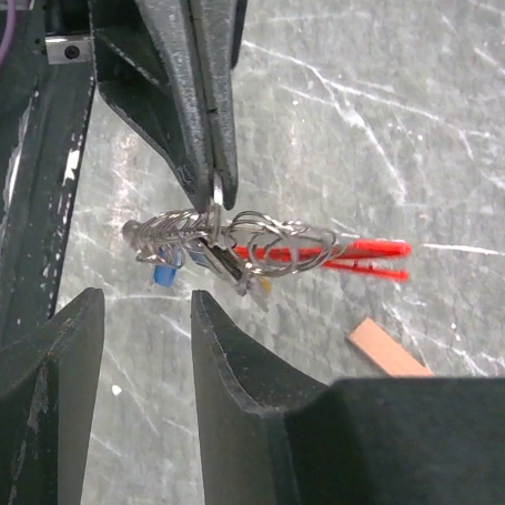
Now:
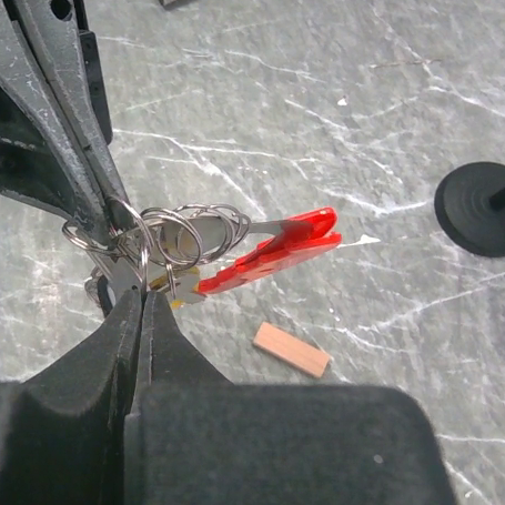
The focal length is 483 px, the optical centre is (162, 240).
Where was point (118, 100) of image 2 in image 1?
[260, 6]
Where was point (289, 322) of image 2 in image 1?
[397, 325]
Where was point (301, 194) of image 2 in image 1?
[458, 176]
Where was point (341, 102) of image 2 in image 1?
out of view
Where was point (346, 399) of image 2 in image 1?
on the gripper
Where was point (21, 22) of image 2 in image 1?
out of view
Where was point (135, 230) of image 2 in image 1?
moved
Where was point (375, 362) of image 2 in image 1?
hidden
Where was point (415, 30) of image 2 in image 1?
out of view
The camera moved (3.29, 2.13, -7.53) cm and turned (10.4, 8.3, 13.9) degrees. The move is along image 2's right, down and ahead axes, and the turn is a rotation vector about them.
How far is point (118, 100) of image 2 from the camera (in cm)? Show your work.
Same point in image 1: (260, 6)
Lens distortion: small
With the camera's turn undone = (260, 6) rotated by (-10.4, -8.3, -13.9) degrees = (141, 101)
Disparity in x = 141 - 118 = 23 px
Pixels from centre = 141 - 162 = -21 px
Depth = (focal length * move right - pixels from centre * move ahead) / disparity = (483 * 3.29 - (-21) * (-7.53)) / 23 = (1589.07 - 158.13) / 23 = 1430.94 / 23 = 62.2 cm
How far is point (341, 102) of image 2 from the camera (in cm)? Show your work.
Same point in image 1: out of view, so can't triangulate
Depth: about 59.0 cm
